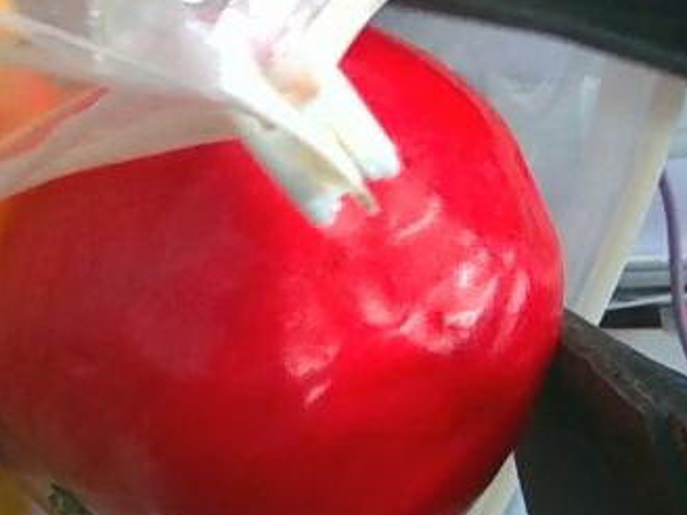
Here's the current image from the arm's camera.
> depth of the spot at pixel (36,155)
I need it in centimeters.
Looks like 9.9 cm.
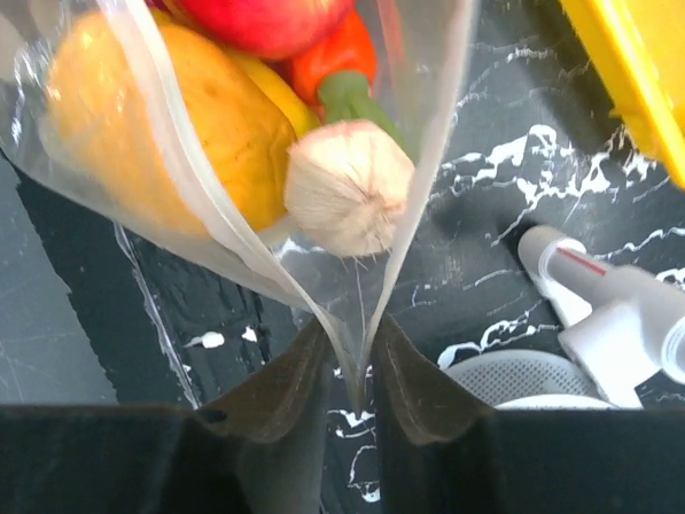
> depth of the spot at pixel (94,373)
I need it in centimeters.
Looks like 38.1 cm.
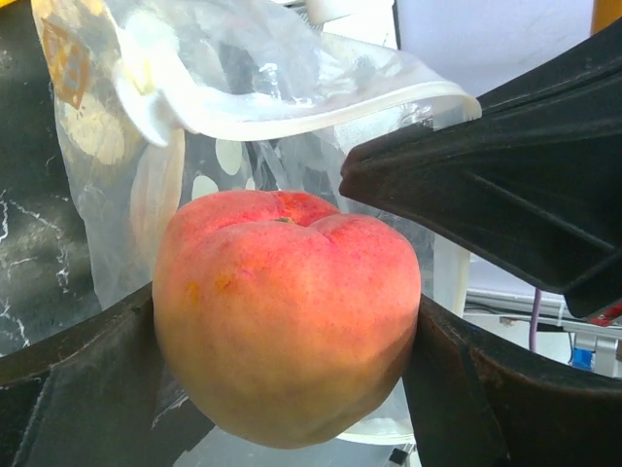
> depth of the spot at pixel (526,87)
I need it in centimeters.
Looks like 11.8 cm.
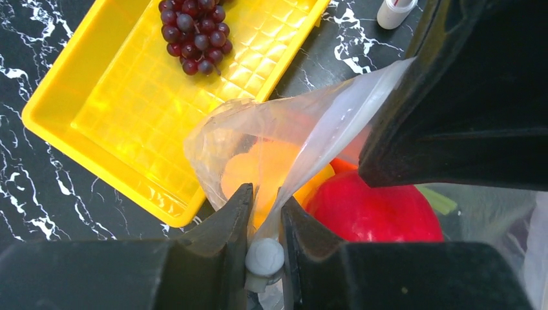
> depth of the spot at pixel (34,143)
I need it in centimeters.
Looks like 39.6 cm.
